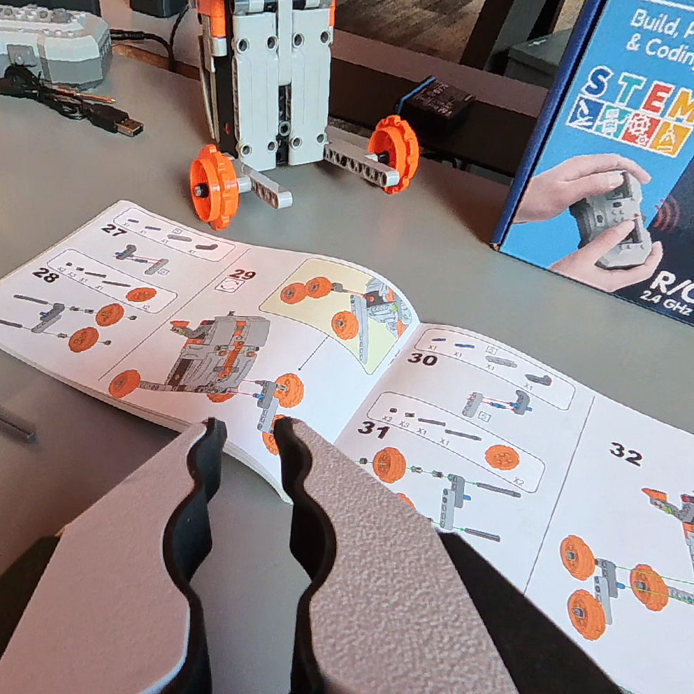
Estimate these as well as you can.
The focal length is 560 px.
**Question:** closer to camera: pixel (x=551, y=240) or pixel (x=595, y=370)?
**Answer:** Pixel (x=595, y=370)

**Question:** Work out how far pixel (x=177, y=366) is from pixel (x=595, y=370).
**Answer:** About 8 inches

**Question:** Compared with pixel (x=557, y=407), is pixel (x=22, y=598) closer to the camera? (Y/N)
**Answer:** Y

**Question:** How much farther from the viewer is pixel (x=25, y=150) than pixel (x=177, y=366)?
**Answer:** About 5 inches

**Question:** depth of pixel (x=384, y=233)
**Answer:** About 14 inches

